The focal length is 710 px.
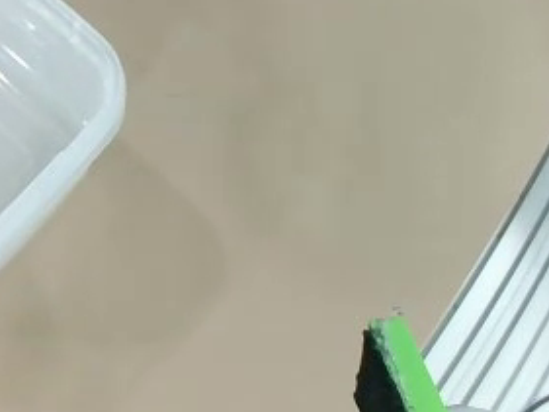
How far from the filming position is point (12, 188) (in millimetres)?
434

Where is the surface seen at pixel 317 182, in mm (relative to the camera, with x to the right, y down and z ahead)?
(30, -16, 488)

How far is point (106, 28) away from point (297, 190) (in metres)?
0.18

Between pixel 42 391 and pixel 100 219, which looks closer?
pixel 42 391

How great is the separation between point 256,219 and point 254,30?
0.484 ft

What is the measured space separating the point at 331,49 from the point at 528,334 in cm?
34.6

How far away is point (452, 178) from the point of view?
0.52 m

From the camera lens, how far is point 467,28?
22.37 inches

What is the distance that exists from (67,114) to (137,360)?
0.16 m

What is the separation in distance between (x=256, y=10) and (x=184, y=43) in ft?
0.21

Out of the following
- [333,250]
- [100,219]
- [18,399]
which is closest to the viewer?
[18,399]

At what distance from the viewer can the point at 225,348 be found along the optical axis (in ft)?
1.43

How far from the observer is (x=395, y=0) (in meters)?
0.56

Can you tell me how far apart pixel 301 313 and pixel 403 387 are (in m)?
0.34

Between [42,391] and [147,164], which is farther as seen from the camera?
[147,164]

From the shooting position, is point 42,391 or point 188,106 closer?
point 42,391

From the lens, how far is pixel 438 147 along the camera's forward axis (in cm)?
52.2

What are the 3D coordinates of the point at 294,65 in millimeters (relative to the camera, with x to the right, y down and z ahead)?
(16, -103, 514)

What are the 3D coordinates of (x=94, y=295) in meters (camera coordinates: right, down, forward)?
(-0.110, 0.057, 0.426)

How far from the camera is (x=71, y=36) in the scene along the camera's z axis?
1.154ft

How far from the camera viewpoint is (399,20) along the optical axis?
0.55 m

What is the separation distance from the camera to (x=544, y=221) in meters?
0.70

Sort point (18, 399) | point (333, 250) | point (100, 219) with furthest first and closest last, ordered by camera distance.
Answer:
point (333, 250), point (100, 219), point (18, 399)
